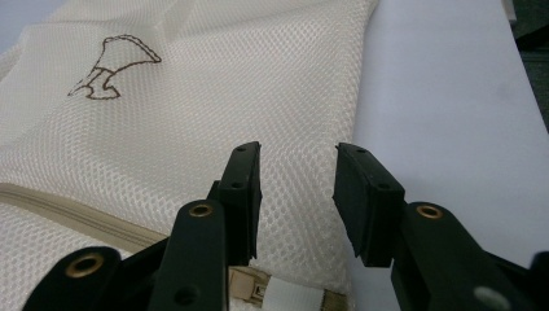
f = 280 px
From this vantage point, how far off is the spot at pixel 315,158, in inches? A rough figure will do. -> It's about 5 inches away.
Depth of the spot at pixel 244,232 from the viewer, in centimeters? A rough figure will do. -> Looks like 8 centimeters.
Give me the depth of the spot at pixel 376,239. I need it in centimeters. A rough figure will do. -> Looks like 8 centimeters.
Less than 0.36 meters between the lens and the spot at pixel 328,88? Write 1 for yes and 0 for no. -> 1
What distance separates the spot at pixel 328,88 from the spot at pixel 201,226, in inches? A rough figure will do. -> The distance is about 5 inches.
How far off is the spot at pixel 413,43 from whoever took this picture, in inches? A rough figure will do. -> Around 8 inches.
